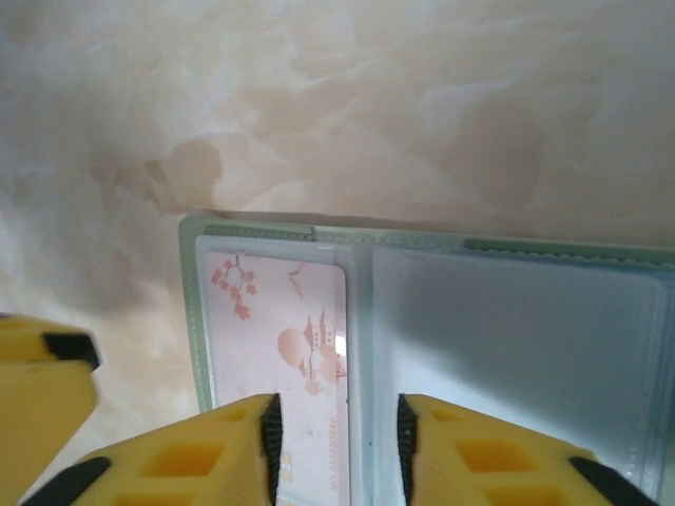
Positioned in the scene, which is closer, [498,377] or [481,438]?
[481,438]

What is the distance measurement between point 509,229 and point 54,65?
192 millimetres

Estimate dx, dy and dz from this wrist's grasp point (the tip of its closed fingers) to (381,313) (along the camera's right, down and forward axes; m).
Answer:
(0.011, -0.020, 0.021)

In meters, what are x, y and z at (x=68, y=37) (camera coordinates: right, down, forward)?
(-0.108, -0.089, 0.165)

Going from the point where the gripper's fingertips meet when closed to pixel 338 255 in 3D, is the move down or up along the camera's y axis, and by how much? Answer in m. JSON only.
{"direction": "up", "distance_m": 0.036}

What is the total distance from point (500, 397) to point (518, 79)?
0.077 meters

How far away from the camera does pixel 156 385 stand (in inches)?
7.31

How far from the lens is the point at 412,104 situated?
10.4cm

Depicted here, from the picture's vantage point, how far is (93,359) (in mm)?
155

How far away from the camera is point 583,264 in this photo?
0.091m

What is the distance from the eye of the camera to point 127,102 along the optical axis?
6.14 inches

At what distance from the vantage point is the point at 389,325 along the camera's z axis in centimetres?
11.4

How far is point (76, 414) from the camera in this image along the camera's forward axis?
0.395 feet

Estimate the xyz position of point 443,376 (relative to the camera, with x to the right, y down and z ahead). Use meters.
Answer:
(0.028, 0.032, 0.110)

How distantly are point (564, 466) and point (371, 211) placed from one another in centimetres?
7.4

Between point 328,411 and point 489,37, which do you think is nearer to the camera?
point 489,37

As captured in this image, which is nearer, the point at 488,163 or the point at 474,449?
the point at 474,449

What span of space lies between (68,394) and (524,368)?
12.5 centimetres

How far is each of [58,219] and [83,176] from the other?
0.034 meters

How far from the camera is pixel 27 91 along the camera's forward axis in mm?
187

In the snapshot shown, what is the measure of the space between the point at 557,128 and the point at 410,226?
1.60 inches

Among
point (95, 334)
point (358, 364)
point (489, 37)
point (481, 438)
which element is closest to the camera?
point (481, 438)

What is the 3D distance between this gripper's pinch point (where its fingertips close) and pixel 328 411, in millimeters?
39

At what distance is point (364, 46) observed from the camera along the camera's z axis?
10.7cm

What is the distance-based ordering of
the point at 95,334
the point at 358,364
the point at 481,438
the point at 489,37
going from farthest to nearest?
the point at 95,334
the point at 358,364
the point at 489,37
the point at 481,438

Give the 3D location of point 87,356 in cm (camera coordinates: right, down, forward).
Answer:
(-9.4, 3.7, 15.3)

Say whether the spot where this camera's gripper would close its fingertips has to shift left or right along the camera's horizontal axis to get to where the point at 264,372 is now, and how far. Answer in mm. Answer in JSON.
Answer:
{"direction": "left", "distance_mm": 25}
